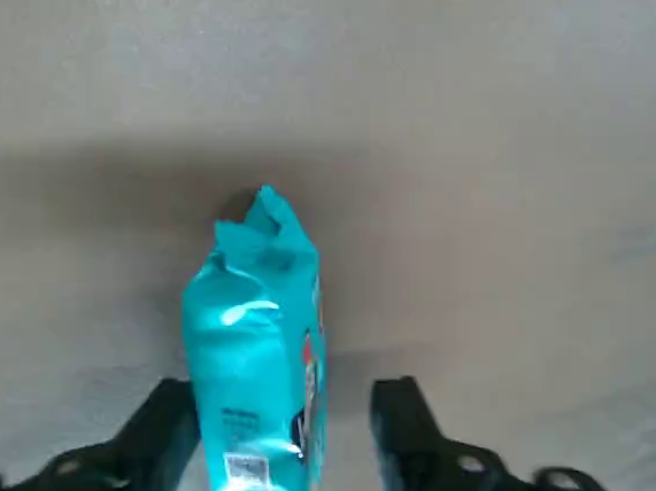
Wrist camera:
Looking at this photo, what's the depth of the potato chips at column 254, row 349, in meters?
That's 0.120 m.

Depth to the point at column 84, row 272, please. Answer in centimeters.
It's about 14.7 cm away.

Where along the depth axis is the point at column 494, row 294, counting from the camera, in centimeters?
Maybe 20.0 cm.

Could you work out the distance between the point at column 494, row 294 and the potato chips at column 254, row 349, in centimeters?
Just about 12.4 cm.

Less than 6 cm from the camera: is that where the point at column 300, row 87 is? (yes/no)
no

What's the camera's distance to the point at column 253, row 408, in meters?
Somewhere near 0.127 m.

